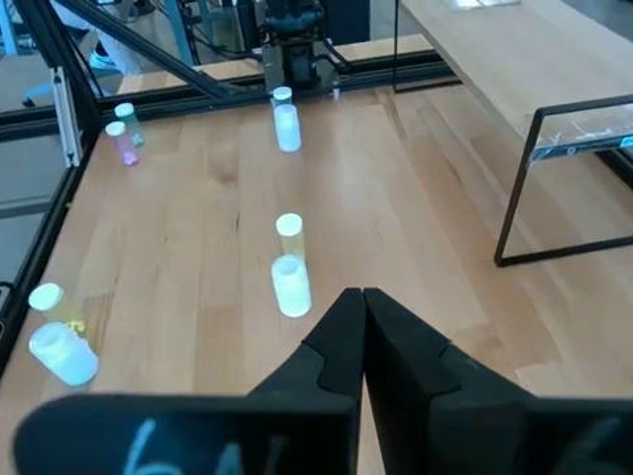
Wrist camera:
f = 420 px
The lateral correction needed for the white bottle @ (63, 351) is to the left.
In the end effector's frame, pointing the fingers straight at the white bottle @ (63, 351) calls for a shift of 0.23 meters left and 0.17 meters down.
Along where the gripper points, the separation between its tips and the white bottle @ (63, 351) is 0.20 meters.
